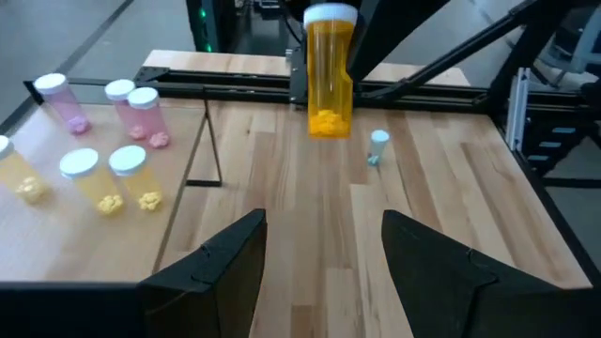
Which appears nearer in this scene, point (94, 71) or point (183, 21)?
point (94, 71)

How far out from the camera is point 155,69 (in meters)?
0.631

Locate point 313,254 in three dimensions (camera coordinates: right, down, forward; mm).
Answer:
(14, 112, 407)

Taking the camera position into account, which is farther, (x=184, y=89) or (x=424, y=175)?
(x=184, y=89)

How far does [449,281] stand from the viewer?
0.068m

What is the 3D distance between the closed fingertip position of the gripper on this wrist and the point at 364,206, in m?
0.365

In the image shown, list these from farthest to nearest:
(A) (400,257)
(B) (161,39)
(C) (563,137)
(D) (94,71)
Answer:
(B) (161,39), (D) (94,71), (C) (563,137), (A) (400,257)

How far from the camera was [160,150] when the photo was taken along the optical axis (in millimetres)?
321

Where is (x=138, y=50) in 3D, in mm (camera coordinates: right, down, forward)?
(-1205, -891, 2217)

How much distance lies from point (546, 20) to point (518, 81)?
0.341 ft

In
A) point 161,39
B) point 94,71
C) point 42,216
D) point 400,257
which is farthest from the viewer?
point 161,39

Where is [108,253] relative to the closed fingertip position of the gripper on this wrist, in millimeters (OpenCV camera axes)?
(-166, 47, 133)

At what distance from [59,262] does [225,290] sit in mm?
252

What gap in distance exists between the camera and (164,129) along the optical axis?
32.2 centimetres

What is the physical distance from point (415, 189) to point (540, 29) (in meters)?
0.329

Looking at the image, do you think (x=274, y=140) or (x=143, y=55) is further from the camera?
(x=143, y=55)

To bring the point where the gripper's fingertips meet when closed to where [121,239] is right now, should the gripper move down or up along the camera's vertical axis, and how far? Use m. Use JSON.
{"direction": "down", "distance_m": 0.038}

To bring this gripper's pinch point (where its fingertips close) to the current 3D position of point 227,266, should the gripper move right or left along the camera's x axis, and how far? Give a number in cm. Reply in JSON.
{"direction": "left", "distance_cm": 2.6}

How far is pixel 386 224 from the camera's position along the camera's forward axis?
0.336 feet

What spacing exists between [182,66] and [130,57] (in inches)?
73.05

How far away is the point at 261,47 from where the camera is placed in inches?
84.89

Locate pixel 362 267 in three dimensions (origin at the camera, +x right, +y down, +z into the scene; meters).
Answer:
(0.079, 0.126, 0.400)

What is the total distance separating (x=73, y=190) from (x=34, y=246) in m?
0.058

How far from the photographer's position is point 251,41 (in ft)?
7.115

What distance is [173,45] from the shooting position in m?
2.284

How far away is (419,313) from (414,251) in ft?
0.055

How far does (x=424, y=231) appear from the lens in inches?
3.42
